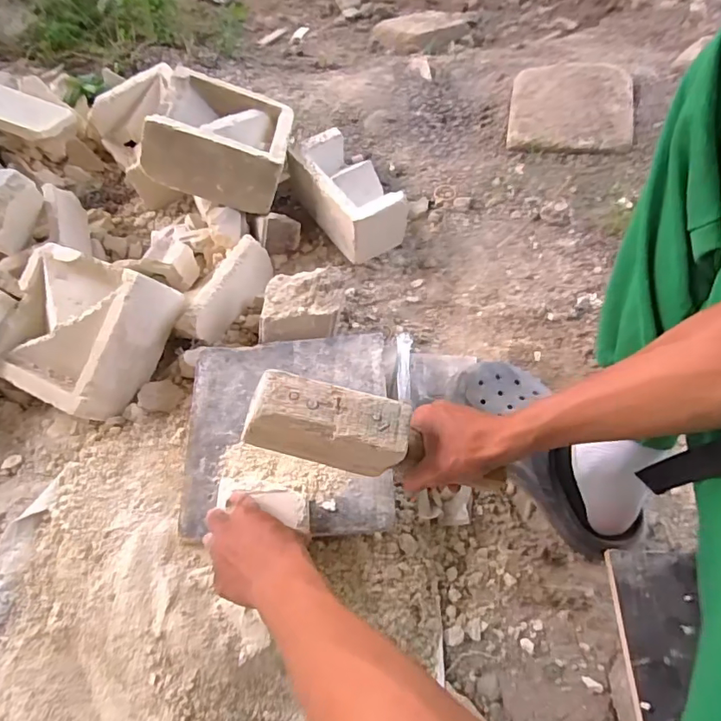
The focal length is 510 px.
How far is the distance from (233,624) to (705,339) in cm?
48.5

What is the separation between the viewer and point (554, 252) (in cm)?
80.8

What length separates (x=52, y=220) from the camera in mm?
750

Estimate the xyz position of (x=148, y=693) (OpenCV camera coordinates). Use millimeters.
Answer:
(-203, 318, 485)

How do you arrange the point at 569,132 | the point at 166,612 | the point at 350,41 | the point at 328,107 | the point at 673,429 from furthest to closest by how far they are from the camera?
1. the point at 350,41
2. the point at 328,107
3. the point at 569,132
4. the point at 166,612
5. the point at 673,429

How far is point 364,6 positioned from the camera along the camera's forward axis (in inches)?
60.62

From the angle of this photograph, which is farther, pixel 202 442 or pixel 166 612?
pixel 202 442

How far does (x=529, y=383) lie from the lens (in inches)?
25.00

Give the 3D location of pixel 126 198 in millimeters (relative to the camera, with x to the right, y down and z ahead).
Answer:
(-431, -299, 934)

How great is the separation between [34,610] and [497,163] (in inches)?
36.05

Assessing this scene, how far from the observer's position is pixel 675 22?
1.09 meters

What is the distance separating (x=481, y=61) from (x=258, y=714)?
3.918 ft

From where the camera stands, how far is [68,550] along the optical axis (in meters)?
0.57

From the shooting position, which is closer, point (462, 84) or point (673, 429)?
point (673, 429)

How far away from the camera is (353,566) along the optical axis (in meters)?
0.56

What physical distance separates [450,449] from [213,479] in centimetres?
28.4

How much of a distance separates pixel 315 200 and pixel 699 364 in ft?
2.03

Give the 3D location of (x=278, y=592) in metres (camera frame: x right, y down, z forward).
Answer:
(-0.059, 0.166, 0.366)

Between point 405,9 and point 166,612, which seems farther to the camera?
point 405,9

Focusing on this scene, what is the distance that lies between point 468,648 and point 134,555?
0.37 metres

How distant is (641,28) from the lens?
3.657 ft

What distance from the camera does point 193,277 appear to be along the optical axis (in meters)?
0.77

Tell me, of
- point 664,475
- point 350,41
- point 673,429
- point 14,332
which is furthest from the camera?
point 350,41
